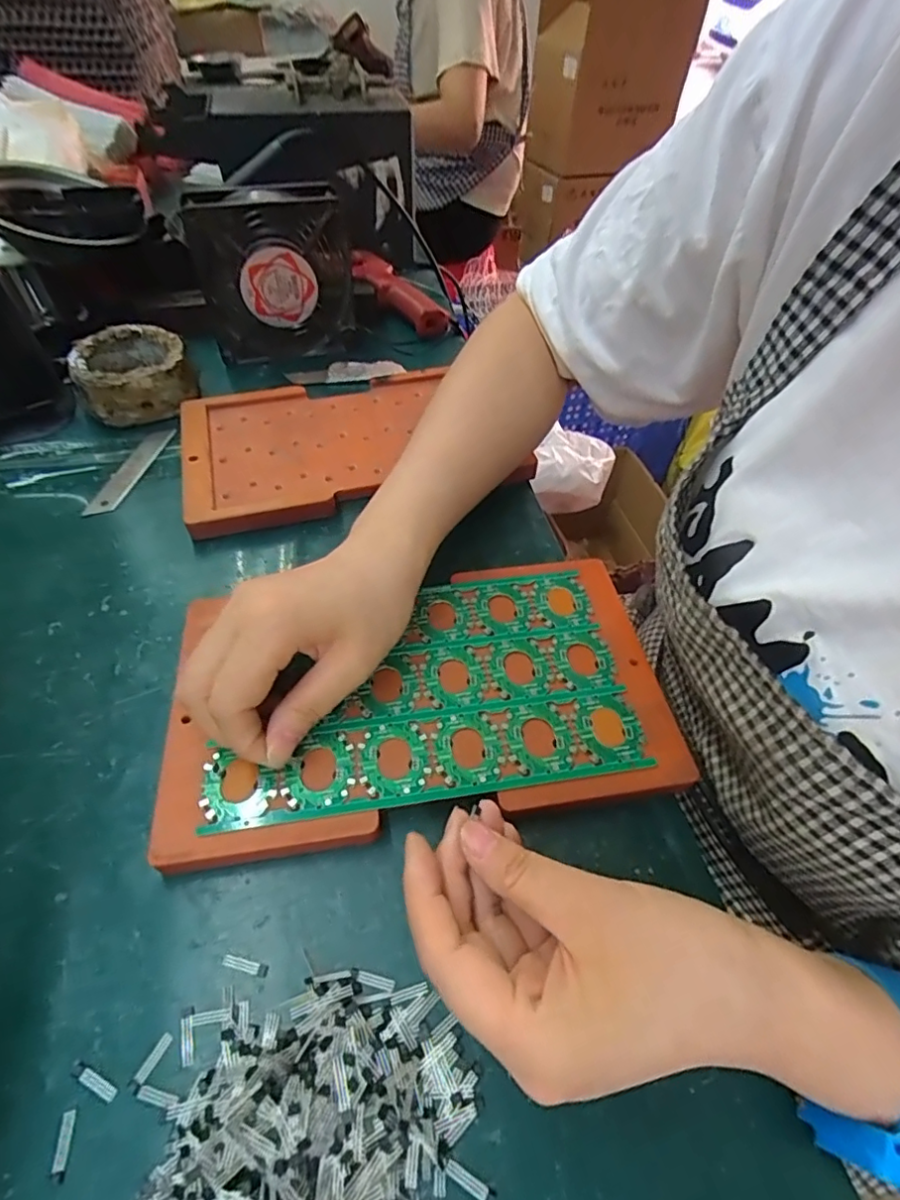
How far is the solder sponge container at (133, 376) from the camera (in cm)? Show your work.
Edge pixels: (68, 374), (196, 374)
Actual size: about 10.0 cm
Apparent size = 196 - 68 = 128 px
Focal length: about 560 px
Distance from the camera = focal length * actual size / apparent size = 560 * 10.0 / 128 = 43.8 cm
